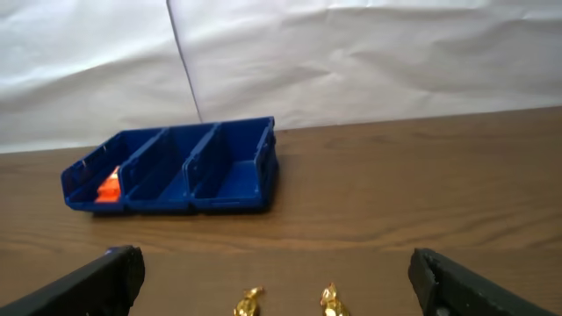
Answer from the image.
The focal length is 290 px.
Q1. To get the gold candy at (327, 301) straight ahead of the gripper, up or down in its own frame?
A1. Down.

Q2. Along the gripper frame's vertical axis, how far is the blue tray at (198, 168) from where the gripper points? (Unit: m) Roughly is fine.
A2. Down: 0.12 m.

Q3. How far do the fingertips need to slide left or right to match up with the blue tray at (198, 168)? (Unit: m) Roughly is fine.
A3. Left: 0.12 m.

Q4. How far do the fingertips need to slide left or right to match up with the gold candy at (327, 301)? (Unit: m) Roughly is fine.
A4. Right: 0.04 m.

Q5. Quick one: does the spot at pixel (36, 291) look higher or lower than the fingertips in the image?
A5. Lower.

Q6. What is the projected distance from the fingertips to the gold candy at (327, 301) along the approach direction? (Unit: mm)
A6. 98 mm.

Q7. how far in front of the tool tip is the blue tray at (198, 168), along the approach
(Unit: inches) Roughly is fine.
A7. 10 in.

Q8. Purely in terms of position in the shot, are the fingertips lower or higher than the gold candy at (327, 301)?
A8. Higher.

